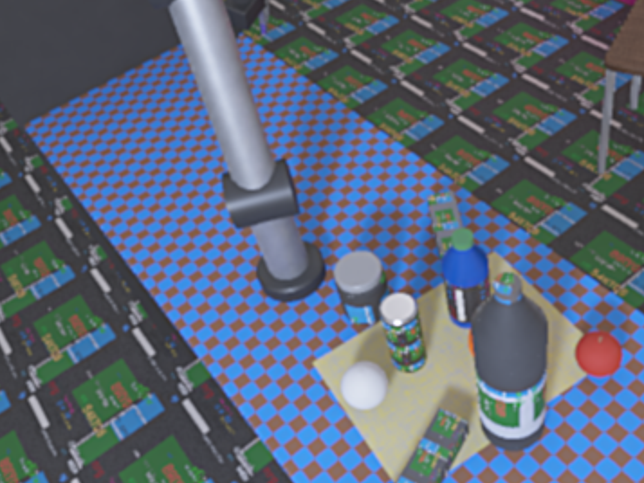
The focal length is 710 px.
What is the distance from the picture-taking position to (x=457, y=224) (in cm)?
116.8

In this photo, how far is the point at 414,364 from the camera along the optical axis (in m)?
1.024

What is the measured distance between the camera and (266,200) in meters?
1.035

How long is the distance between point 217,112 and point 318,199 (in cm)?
39.9

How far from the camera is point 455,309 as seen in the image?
41.20 inches

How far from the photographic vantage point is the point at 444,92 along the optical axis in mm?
2875

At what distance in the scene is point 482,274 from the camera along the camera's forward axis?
38.82 inches

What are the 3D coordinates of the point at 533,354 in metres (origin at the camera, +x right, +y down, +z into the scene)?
(0.232, 0.125, 0.762)

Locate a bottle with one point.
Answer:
[464, 278]

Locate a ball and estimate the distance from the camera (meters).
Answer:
[365,384], 0.977 meters

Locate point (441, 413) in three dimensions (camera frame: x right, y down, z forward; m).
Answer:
(0.162, 0.234, 0.950)

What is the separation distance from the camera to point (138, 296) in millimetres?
2169

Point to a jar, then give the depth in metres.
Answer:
(361, 287), 1.049 metres

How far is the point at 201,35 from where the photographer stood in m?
0.910
